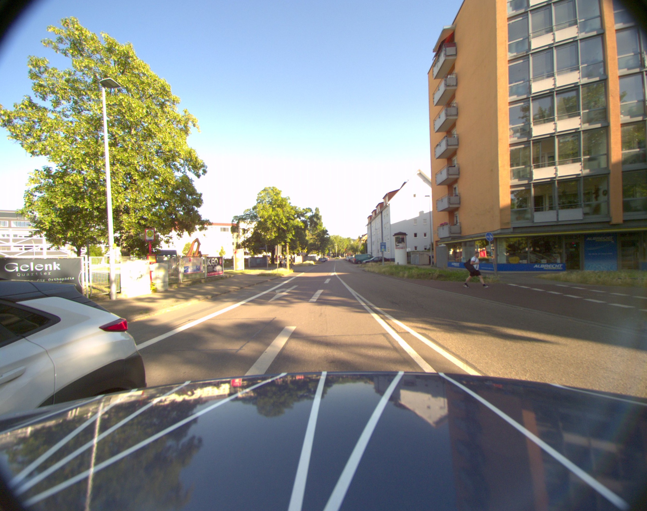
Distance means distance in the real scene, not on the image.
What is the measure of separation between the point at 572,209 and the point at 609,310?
40.4 feet

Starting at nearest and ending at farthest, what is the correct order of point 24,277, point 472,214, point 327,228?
1. point 24,277
2. point 472,214
3. point 327,228

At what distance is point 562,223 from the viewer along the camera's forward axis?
46.1 ft

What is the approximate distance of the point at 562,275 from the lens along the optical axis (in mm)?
12670

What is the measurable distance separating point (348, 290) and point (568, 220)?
14.6 metres

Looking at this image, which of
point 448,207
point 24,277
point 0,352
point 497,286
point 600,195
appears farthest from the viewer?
point 448,207

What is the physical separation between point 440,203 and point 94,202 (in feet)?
86.4

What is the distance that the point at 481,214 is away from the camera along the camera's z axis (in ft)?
59.5

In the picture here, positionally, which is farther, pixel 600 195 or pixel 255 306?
pixel 600 195

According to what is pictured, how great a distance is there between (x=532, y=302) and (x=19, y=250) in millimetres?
107387

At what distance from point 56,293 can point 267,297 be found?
7021 mm

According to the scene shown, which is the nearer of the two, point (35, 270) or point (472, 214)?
point (35, 270)

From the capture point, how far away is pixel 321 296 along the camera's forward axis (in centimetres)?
986

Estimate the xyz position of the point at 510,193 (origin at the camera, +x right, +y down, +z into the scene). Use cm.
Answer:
(1327, -458, 1620)

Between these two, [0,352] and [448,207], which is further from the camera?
[448,207]

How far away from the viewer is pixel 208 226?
15216mm

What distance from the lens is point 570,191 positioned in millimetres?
14932

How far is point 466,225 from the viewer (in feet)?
66.7

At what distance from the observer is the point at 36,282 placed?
23.8ft

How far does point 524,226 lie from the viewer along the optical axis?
14782 millimetres

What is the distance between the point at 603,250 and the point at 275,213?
81.6 feet

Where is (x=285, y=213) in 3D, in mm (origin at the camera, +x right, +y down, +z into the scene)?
(-4070, -4633, 23480)

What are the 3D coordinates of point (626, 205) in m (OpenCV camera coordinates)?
(17.48, -3.05, 13.18)
